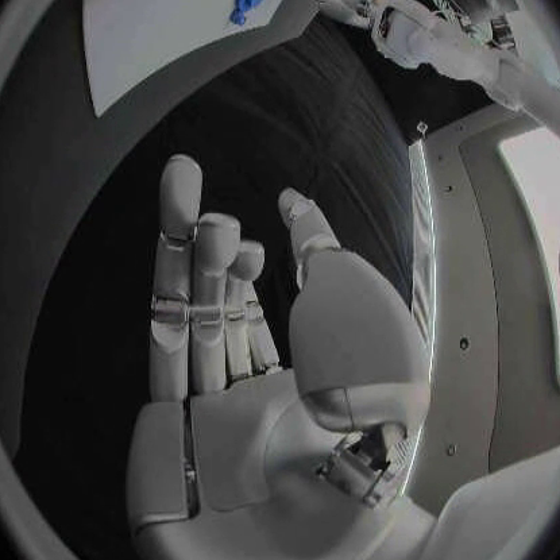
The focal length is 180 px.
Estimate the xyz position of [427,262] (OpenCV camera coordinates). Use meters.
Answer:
(1.632, -0.135, 1.618)

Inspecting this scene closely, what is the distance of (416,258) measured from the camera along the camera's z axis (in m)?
1.71

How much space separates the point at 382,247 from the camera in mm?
1232

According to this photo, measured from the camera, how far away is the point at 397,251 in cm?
141.4

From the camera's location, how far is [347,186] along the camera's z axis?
0.98m

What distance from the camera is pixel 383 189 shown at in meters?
1.33

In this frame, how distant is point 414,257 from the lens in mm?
1730

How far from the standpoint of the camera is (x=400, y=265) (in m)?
1.43

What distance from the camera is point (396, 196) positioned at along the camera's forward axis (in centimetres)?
151.2

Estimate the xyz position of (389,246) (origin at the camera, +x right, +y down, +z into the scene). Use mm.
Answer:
(895, -213, 1314)

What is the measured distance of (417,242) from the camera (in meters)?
1.78
